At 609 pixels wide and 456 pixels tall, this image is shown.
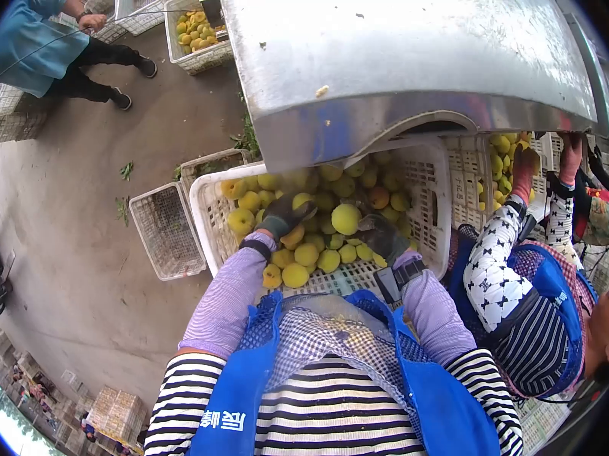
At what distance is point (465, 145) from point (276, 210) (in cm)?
56.0

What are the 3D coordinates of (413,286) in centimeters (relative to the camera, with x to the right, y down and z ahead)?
(20.5, 10.9, 39.1)

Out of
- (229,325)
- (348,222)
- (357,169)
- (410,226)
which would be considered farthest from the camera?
(410,226)

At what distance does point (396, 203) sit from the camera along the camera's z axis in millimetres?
606

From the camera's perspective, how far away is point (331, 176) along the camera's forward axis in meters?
0.576

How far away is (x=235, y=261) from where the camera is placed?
382mm

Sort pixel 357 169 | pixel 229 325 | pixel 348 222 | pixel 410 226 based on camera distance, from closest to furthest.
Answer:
pixel 229 325
pixel 348 222
pixel 357 169
pixel 410 226

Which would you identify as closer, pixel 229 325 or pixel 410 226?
pixel 229 325

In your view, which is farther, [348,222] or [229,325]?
[348,222]

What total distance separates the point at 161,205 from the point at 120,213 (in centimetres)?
38.6

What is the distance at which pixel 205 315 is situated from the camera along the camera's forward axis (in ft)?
0.954

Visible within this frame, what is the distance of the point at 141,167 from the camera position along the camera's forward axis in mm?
1258

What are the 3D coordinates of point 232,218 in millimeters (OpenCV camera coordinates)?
(-172, -21, 539)

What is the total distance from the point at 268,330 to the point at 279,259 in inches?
13.80

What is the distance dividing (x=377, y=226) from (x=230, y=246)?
0.340 metres

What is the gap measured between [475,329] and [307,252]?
17.57 inches

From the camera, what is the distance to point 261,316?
0.293m

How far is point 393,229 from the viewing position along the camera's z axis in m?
0.433

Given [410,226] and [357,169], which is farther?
[410,226]

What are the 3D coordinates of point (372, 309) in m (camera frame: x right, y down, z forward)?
(0.111, 0.133, 0.353)

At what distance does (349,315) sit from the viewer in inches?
10.87

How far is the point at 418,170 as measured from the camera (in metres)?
0.533

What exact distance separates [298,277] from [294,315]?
0.343 m
